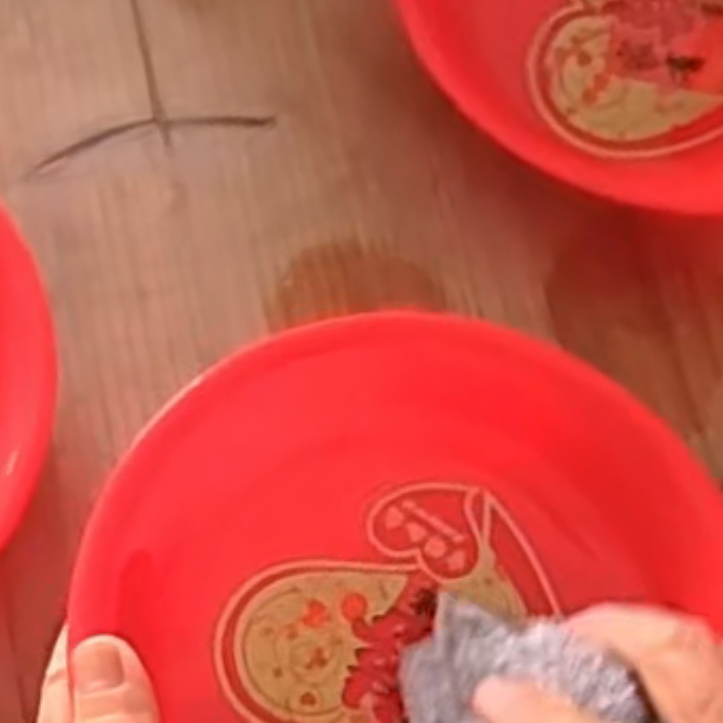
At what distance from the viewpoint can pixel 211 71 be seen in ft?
1.553

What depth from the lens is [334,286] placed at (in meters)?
0.443

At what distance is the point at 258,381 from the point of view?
0.374 metres

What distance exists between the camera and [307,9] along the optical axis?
0.486 meters

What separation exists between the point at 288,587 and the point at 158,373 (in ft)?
0.284

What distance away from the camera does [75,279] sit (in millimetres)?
435

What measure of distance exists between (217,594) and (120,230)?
137mm

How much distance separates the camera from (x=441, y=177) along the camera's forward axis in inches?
18.25

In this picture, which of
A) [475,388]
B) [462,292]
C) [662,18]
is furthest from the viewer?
[662,18]

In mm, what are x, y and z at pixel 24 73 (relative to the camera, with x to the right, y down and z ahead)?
(-120, -103, 467)

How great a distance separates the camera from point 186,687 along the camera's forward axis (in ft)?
1.197

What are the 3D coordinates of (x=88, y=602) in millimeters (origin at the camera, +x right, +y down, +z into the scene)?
(-73, 65, 346)

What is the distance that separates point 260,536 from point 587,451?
0.096 metres

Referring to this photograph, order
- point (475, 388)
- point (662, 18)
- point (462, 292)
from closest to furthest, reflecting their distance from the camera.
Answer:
point (475, 388) → point (462, 292) → point (662, 18)

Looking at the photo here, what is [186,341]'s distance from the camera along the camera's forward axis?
0.430 m

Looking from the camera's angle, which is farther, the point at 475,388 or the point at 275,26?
the point at 275,26

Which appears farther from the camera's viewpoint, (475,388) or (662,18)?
(662,18)

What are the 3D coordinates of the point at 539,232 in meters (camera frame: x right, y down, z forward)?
(0.058, -0.043, 0.459)

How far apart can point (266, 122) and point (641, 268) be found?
0.136 metres

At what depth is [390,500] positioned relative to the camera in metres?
0.403

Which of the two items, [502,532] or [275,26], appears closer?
[502,532]

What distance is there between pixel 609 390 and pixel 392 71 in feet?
0.507

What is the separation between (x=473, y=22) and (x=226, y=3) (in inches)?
3.47
